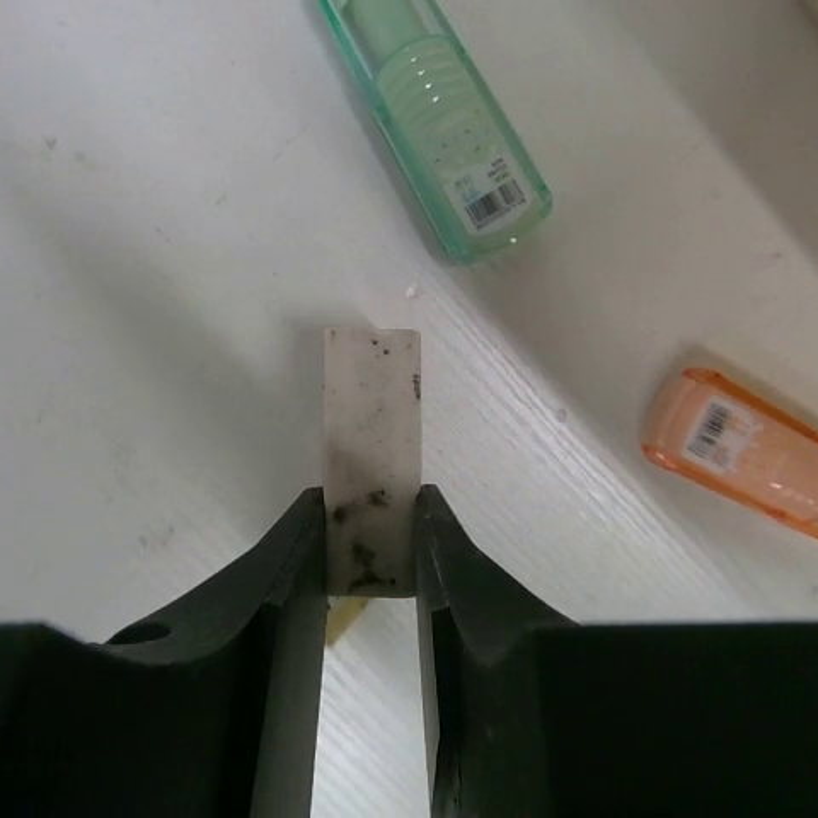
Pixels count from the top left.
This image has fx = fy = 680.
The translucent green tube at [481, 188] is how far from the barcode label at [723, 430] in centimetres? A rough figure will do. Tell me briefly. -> The barcode label at [723, 430] and the translucent green tube at [481, 188] are 8 centimetres apart.
